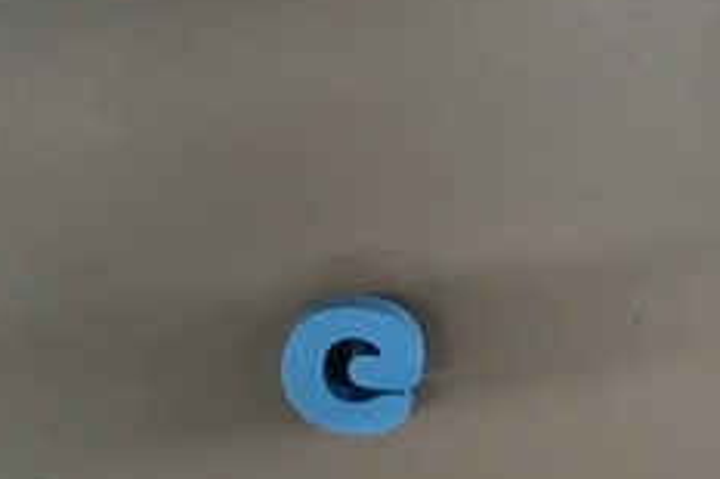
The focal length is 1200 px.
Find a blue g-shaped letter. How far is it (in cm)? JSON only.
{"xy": [350, 369], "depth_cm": 26.6}
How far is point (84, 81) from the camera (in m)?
0.258
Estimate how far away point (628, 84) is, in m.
0.260
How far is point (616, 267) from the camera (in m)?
0.270
